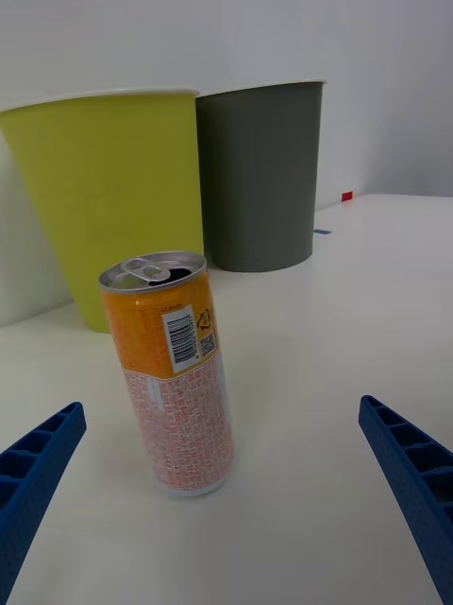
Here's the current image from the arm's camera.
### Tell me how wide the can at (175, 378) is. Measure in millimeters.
Around 49 millimeters, I'd say.

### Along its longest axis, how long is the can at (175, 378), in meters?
It's about 0.137 meters long.

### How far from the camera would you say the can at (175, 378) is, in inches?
The can at (175, 378) sits about 6.9 inches away.

